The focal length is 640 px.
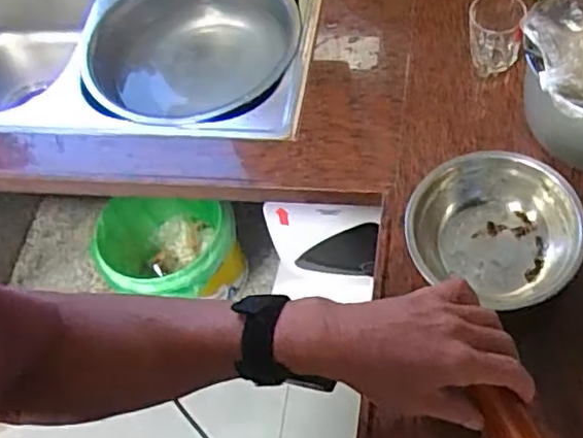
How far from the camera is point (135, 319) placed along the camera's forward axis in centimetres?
45.5

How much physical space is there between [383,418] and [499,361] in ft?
0.676

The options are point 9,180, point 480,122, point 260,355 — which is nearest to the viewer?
point 260,355

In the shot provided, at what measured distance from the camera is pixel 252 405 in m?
1.335

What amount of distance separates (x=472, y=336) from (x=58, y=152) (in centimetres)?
63.7

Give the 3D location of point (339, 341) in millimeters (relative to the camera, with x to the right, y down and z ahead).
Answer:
(35, 83, 439)

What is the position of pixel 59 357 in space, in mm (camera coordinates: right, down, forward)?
(-145, 89, 448)

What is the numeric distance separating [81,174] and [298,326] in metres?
0.505

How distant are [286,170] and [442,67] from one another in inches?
9.96

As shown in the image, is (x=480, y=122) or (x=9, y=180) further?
(x=9, y=180)

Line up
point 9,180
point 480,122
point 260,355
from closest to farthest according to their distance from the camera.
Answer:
point 260,355 → point 480,122 → point 9,180

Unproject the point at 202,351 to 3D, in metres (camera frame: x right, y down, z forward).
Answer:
(-0.056, 0.090, 0.452)

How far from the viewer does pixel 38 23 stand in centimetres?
123.7

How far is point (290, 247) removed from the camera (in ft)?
4.336

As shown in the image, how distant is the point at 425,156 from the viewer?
778 millimetres

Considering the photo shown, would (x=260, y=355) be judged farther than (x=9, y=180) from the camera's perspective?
No

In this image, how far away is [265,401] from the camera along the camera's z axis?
4.379 feet

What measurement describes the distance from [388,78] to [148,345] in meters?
0.524

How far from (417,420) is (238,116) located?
47.1 cm

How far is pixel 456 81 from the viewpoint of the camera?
82.2cm

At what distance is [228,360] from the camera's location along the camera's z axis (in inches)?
17.90

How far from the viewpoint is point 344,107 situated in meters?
0.839
